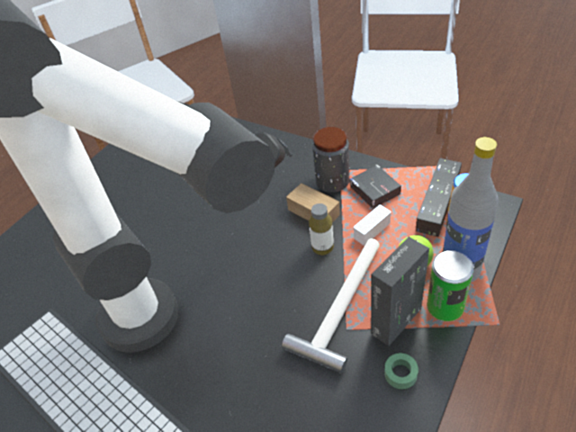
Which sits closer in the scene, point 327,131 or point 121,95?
point 121,95

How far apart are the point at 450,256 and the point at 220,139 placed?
1.432ft

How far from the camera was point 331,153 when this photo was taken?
109.3 cm

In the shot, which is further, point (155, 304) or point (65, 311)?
point (65, 311)

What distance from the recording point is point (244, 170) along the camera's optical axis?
69.0cm

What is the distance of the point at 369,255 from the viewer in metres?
1.015

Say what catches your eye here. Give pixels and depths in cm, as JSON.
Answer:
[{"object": "can", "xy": [449, 285], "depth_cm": 84.5}, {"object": "block", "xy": [372, 225], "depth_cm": 105.1}, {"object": "bottle", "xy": [320, 229], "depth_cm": 100.7}, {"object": "box", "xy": [437, 198], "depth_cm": 107.4}]

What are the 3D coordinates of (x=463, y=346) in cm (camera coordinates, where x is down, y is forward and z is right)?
(22.2, 89.0, 29.8)

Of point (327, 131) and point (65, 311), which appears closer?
point (65, 311)

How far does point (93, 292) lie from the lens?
820mm

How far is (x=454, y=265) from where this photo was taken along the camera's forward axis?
2.810 ft

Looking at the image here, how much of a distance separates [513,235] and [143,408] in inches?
71.92

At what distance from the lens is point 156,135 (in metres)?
0.656

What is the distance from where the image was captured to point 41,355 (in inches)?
37.60

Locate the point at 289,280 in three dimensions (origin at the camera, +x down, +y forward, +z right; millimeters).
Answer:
(123, 1028, 3)

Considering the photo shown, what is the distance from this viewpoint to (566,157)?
2.519 metres

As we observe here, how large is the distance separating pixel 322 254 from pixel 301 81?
1.562 m

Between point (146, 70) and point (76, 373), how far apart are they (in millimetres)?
1923
